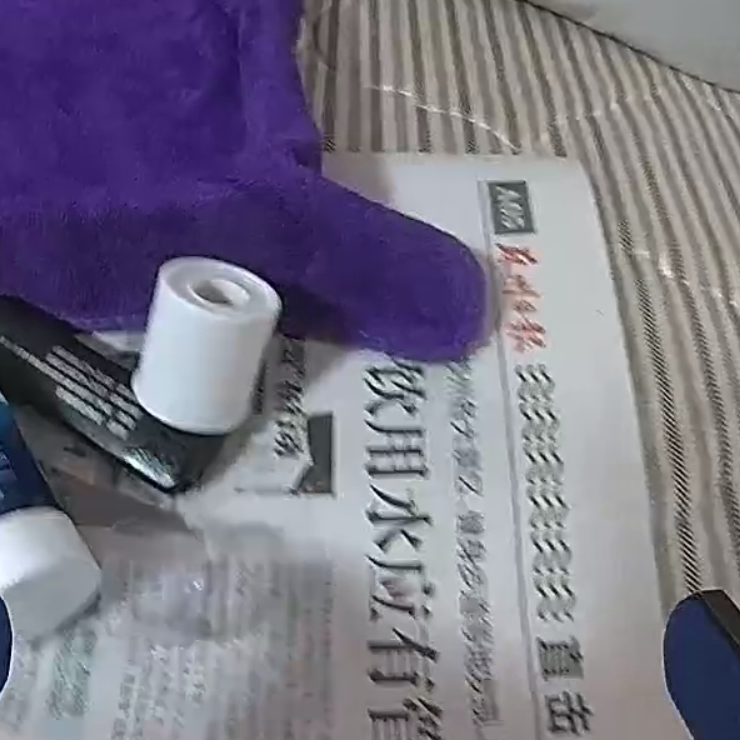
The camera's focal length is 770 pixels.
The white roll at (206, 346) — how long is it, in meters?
0.041 m
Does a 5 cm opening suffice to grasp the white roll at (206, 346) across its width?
yes
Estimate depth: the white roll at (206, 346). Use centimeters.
17.0 cm
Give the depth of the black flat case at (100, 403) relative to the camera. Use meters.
0.184 m
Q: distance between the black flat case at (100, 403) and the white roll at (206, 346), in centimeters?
3.6 cm
